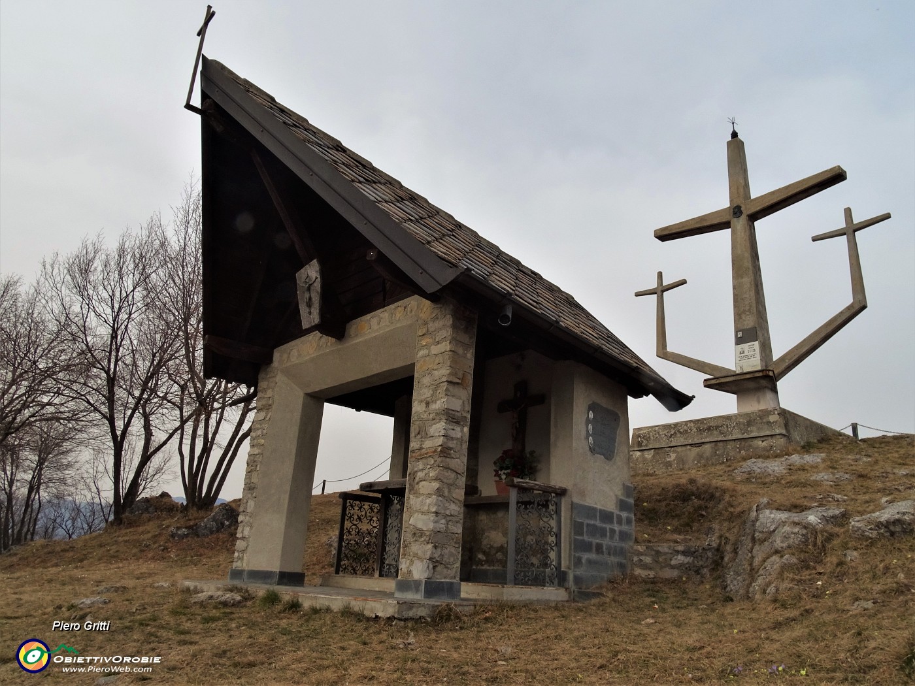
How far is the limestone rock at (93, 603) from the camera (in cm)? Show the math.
Edge pixels: (76, 604), (109, 599)
Actual size ≈ 31.0 cm
Size in the image = sqrt((109 - 76)^2 + (604 - 599)^2) = 33 px
Focal length ≈ 670 px
Depth = focal length * actual size / size in the image = 670 * 31.0 / 33 = 629.4 cm
